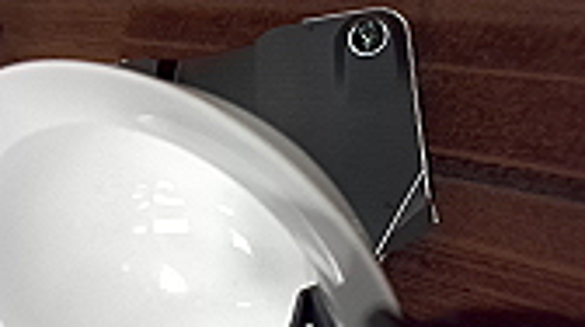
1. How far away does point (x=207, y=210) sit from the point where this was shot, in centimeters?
approximately 14.4 cm
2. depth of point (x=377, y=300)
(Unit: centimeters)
approximately 10.4 cm
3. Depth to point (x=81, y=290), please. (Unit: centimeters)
approximately 15.1 cm
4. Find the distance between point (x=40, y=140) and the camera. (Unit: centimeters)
approximately 13.8 cm
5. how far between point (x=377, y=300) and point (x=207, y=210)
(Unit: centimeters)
approximately 8.2 cm
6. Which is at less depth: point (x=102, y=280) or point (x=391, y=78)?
point (x=102, y=280)
